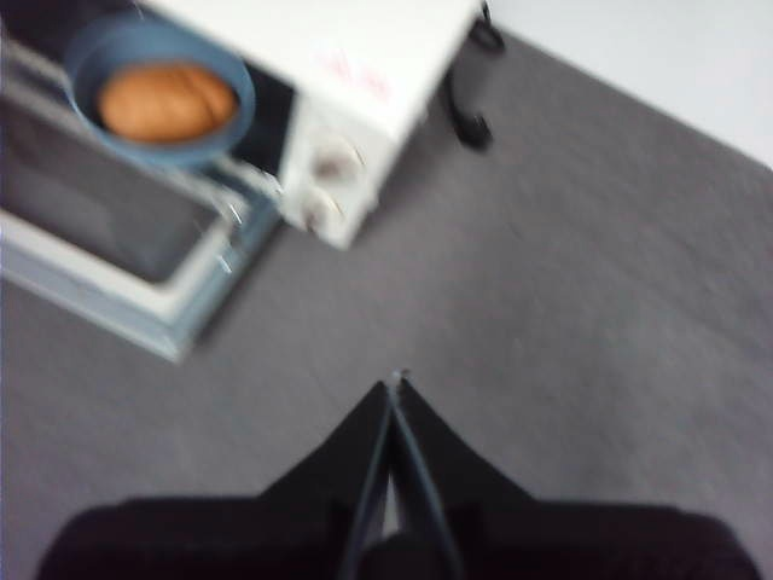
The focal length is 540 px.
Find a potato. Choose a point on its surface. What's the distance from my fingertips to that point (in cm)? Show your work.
Where the fingertips would meet: pixel (395, 393), depth ≈ 13.4 cm
Potato: pixel (166, 103), depth ≈ 36.8 cm
Ahead = object depth - fingertip depth = 36.8 - 13.4 = 23.4 cm
Right of the fingertips ≈ -15.4 cm
Down from the fingertips ≈ -15.0 cm
Straight-line distance = √(ahead² + right² + down²) = √(23.4² + (-15.4)² + (-15.0)²) = 31.8 cm
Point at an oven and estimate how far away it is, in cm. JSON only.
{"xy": [350, 71], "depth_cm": 34.4}
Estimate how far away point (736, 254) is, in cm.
68.7
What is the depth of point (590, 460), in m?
0.525
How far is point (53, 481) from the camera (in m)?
0.391
